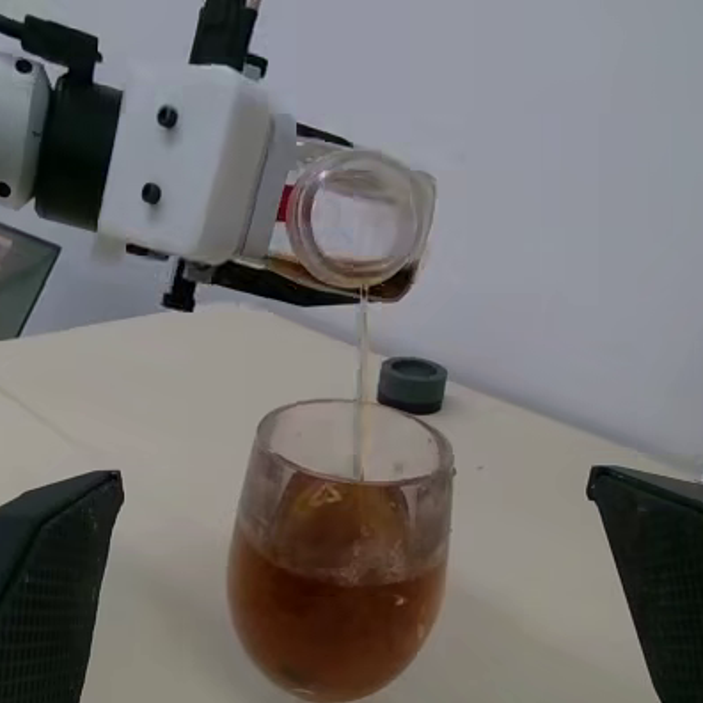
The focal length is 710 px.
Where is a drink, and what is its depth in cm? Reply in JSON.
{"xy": [334, 602], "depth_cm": 18.7}
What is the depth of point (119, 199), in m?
0.195
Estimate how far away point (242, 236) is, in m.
0.189
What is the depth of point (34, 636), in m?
0.070
